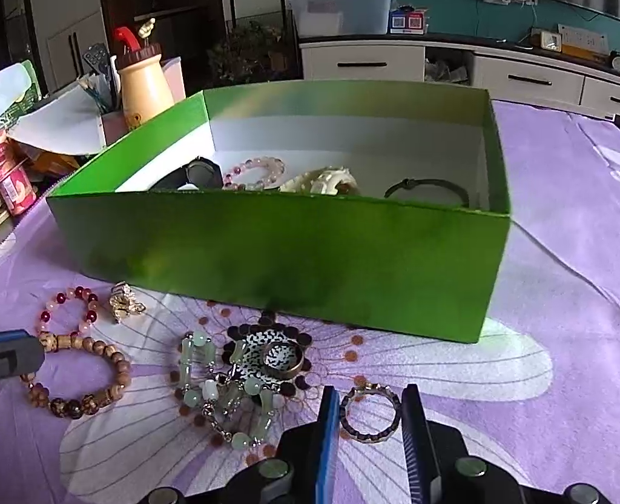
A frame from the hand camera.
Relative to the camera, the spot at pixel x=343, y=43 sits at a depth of 160.9 cm.
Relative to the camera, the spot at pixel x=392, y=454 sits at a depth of 12.8 cm.
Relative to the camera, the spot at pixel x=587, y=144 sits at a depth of 34.9 cm.
